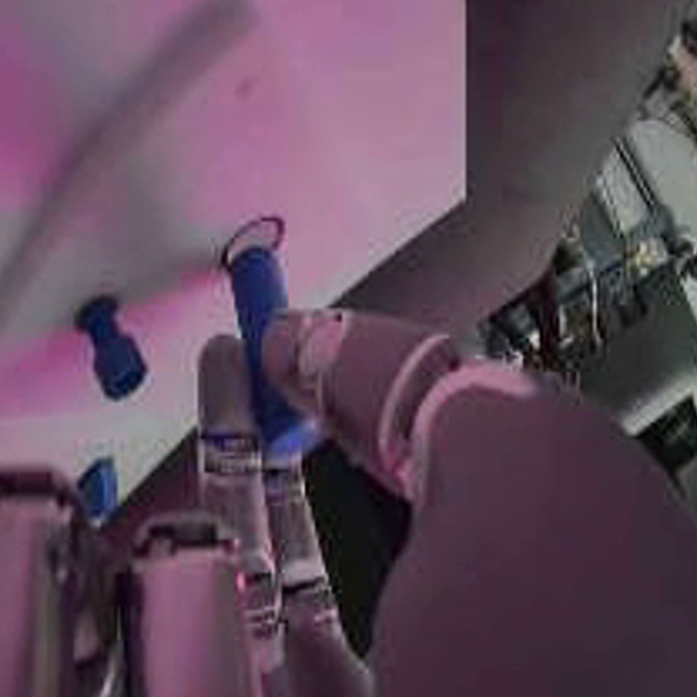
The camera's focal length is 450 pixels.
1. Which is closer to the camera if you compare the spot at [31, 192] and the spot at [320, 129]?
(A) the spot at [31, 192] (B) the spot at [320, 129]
(A) the spot at [31, 192]
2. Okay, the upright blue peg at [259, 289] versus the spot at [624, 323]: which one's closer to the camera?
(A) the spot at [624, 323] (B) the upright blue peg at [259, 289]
(B) the upright blue peg at [259, 289]
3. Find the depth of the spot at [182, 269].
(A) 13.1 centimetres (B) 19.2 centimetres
(A) 13.1 centimetres
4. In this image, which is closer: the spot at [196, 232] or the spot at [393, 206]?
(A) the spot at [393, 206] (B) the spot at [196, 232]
(B) the spot at [196, 232]
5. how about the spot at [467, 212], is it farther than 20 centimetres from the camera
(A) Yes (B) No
(A) Yes
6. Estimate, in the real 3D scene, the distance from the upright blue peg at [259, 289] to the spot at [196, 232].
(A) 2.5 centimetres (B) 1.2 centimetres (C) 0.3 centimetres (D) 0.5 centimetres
(A) 2.5 centimetres
